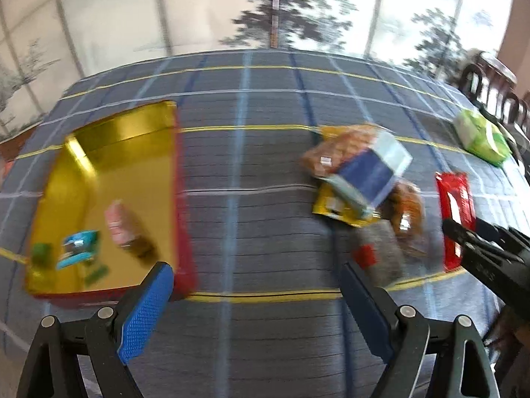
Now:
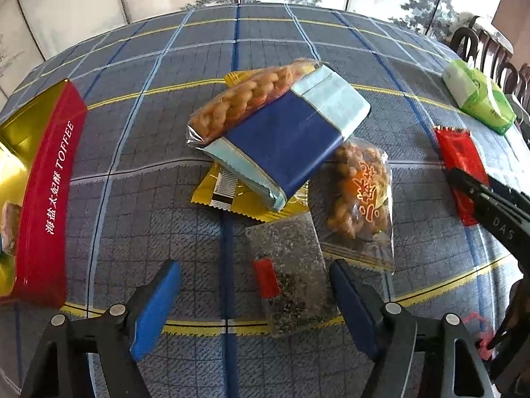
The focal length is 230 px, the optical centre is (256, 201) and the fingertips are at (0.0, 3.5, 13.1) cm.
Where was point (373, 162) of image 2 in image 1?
[413, 193]
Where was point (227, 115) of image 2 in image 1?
[340, 160]
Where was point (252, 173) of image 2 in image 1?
[355, 197]
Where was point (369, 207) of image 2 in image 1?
[413, 220]
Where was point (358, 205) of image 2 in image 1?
[406, 218]
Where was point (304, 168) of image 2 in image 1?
[376, 195]
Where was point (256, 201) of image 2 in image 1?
[352, 214]
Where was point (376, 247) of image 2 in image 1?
[417, 244]
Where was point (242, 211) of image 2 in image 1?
[345, 220]
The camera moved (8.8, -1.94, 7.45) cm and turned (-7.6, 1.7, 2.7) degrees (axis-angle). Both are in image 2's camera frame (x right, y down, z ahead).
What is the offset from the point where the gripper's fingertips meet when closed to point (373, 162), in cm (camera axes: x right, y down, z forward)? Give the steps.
Match in image 1: (413, 193)
Lens distortion: too large to triangulate
Depth by eye ≈ 14.5 cm
Right of the camera ≈ 8.2 cm
Down from the camera ≈ -2.7 cm
From the fingertips = (right, down, depth) - fingertips = (8.2, -2.7, 14.5) - (0.0, 3.5, 13.1) = (8.2, -6.2, 1.4) cm
Would closing now pinch that exact spot? no
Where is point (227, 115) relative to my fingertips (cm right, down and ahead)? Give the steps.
Match in image 1: (340, 160)
Lens distortion: too large to triangulate
Depth by eye ≈ 12.9 cm
Right of the camera ≈ -1.7 cm
Down from the camera ≈ -5.1 cm
From the fingertips = (right, down, depth) - fingertips = (-1.7, -5.1, 12.9) - (0.0, 3.5, 13.1) = (-1.7, -8.6, -0.2) cm
Would closing now pinch that exact spot? no
